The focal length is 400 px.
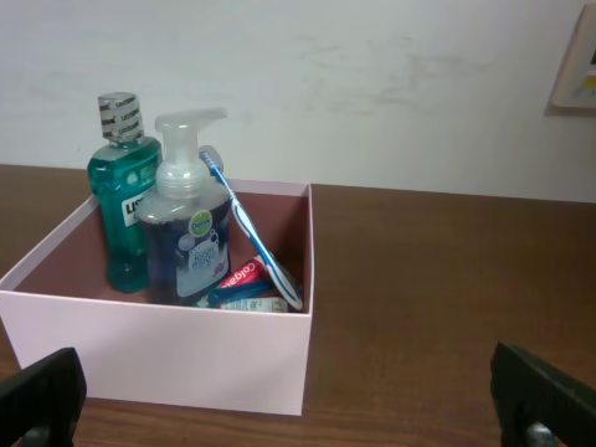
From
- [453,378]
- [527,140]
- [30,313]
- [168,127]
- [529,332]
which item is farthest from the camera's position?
[527,140]

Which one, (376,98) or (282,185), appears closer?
(282,185)

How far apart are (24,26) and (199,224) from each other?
0.452 metres

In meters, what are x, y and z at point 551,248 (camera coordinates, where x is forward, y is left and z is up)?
(0.503, -0.308, -0.031)

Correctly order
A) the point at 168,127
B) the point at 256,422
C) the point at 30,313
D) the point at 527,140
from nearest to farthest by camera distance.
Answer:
1. the point at 30,313
2. the point at 256,422
3. the point at 168,127
4. the point at 527,140

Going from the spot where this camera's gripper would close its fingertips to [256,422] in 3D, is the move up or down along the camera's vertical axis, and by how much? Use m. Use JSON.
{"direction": "down", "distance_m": 0.099}

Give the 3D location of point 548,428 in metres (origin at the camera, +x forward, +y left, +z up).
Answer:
(0.072, -0.044, -0.036)

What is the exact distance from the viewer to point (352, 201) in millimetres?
583

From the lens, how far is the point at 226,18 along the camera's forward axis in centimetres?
52.2

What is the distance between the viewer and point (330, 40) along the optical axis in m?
0.532

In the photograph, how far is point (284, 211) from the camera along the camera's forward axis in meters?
0.404

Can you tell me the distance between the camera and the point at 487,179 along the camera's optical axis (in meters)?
0.620

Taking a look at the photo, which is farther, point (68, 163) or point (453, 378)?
point (68, 163)

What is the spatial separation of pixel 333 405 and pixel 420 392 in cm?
6.7

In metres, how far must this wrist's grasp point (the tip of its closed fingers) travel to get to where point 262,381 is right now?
0.175

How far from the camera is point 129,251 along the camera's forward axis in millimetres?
348

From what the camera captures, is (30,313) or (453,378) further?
(453,378)

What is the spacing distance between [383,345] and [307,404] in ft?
0.292

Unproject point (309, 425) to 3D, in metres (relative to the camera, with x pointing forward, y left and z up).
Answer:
(0.271, -0.008, -0.136)

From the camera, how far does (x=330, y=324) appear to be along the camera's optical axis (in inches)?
14.14

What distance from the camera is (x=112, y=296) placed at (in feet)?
1.186

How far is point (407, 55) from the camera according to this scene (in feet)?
1.768

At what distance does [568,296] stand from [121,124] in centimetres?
45.5

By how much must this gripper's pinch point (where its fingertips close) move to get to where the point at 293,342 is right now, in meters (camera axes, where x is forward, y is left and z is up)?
(0.142, -0.002, -0.035)

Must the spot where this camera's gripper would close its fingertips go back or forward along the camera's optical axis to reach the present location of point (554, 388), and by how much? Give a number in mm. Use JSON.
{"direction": "back", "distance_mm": 21}

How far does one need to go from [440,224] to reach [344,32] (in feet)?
0.920

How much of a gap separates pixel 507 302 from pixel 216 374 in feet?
0.981
